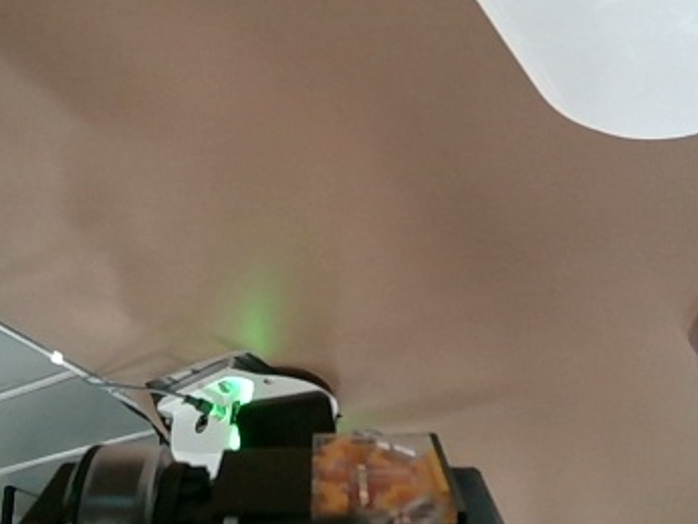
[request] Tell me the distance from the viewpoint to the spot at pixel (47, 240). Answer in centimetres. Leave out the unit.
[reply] 68.7
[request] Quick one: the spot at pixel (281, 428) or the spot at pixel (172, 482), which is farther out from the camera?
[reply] spot at pixel (281, 428)
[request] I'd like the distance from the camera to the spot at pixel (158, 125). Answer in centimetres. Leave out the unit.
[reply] 56.6
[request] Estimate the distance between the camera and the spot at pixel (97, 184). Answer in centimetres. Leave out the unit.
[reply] 62.2
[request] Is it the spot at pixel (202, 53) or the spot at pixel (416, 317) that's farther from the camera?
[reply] spot at pixel (416, 317)
